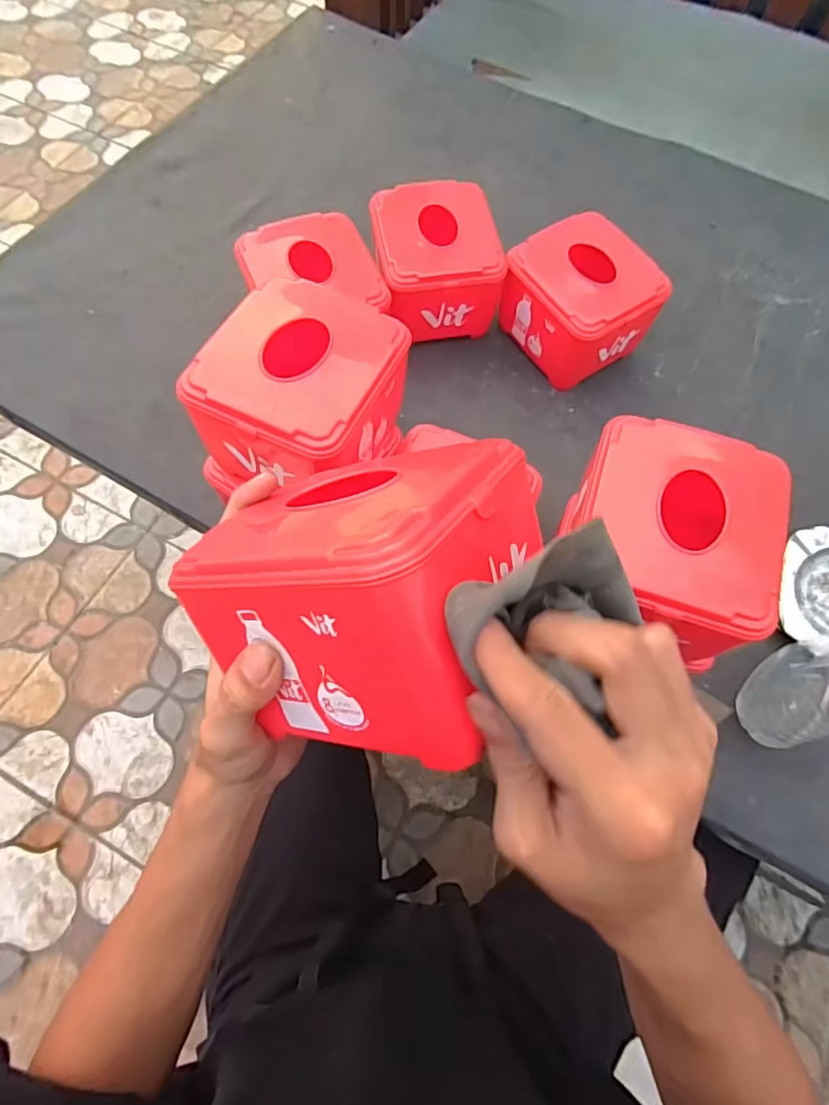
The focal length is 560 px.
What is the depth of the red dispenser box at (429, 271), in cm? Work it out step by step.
Edges: (437, 180), (437, 340)
Real size ~ 16.3 cm
Size in the image = 340 - 180 = 160 px
Distance = focal length * real size / size in the image = 560 * 16.3 / 160 = 57.0 cm
